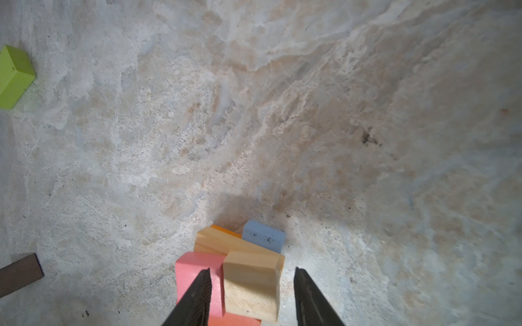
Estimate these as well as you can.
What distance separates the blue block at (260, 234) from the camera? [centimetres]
About 12.6 centimetres.

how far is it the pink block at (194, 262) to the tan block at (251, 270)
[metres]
About 0.036 metres.

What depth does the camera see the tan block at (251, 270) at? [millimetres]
About 99 millimetres.

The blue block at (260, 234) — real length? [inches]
About 1.1 inches.

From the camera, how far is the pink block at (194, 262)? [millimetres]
About 111 millimetres.

